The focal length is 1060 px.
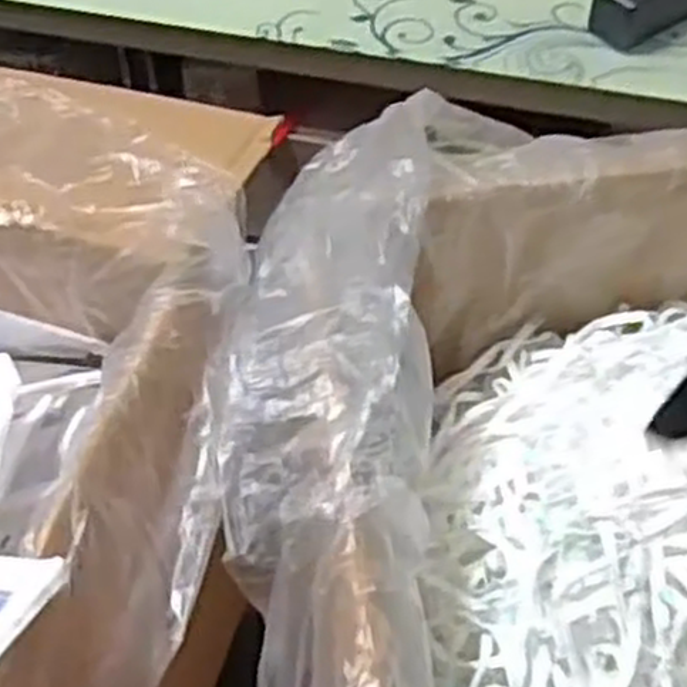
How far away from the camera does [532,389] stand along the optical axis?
726 millimetres

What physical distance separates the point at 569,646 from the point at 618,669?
27mm

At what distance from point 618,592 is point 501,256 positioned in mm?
234

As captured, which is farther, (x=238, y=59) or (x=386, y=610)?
(x=238, y=59)

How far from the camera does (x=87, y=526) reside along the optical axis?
0.534m

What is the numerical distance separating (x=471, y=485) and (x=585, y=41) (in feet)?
1.632

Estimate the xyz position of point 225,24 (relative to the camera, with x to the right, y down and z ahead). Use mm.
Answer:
(-115, -311, 1032)

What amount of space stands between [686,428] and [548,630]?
191 mm

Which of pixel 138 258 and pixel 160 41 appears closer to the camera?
pixel 138 258

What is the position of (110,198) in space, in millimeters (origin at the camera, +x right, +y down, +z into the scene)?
(-141, -88, 637)

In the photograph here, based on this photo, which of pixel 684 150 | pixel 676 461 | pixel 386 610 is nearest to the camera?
pixel 386 610

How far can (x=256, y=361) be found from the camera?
0.601 m

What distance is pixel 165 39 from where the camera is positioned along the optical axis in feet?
3.553

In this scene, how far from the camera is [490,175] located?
698mm

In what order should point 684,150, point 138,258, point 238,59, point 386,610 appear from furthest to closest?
point 238,59 → point 684,150 → point 138,258 → point 386,610

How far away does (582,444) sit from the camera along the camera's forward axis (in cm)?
62.5

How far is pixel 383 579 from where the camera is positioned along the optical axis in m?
0.527

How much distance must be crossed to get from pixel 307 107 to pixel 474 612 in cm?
63.0

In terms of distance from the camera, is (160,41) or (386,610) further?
(160,41)

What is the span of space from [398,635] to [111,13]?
30.85 inches

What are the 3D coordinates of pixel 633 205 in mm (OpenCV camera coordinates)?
(185, -88, 690)

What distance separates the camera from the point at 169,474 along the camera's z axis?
607 mm

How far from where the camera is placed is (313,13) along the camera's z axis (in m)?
1.033
